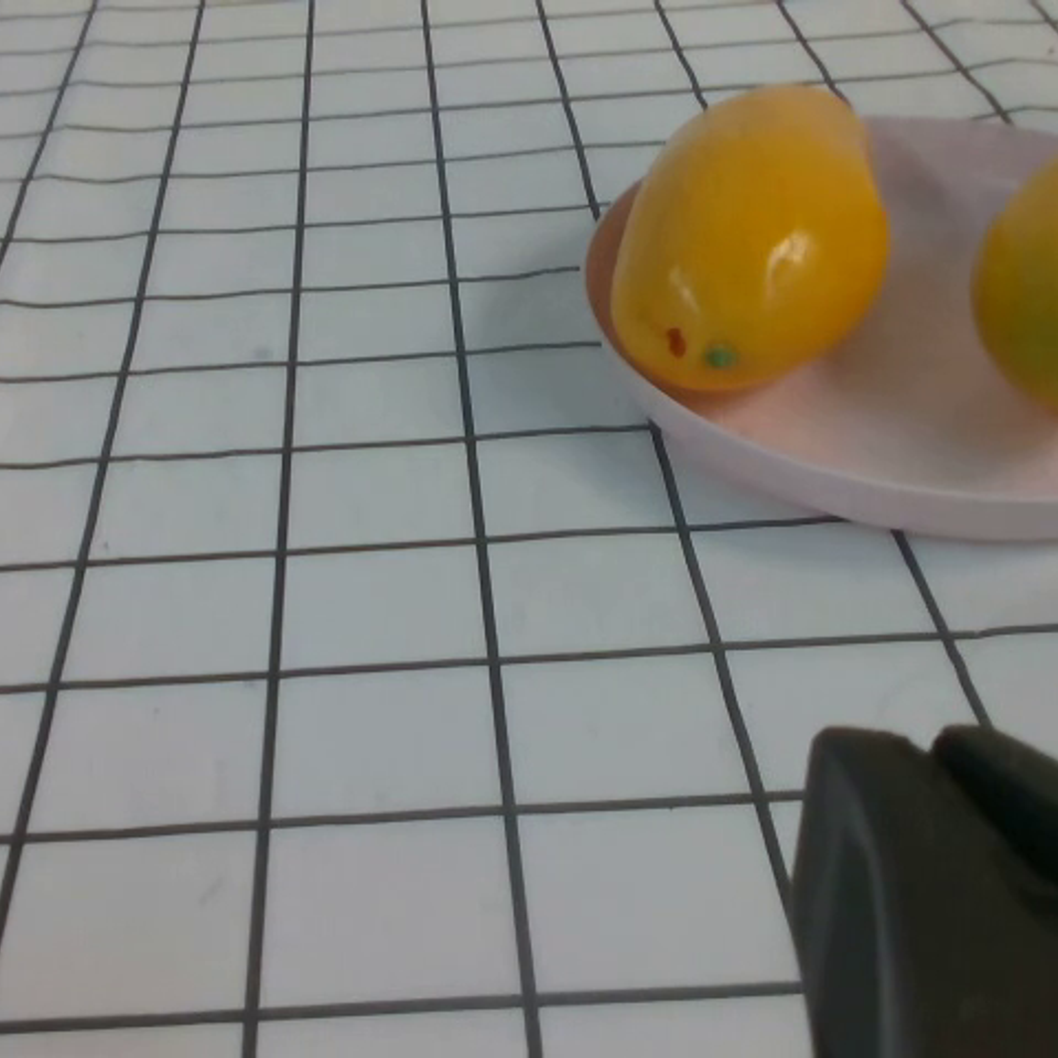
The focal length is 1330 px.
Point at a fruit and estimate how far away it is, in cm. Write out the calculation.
Position in the image: (750, 263)
Edge pixels: (617, 270), (882, 206)
Size in the image = sqrt((882 - 617)^2 + (270 - 206)^2) = 273 px
Actual size: about 6.4 cm
Distance from the camera = focal length * actual size / size in the image = 1330 * 6.4 / 273 = 31.2 cm
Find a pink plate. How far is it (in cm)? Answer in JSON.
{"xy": [902, 430], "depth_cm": 33.6}
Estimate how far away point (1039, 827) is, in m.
0.092
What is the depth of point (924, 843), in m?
0.090
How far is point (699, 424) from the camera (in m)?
0.315
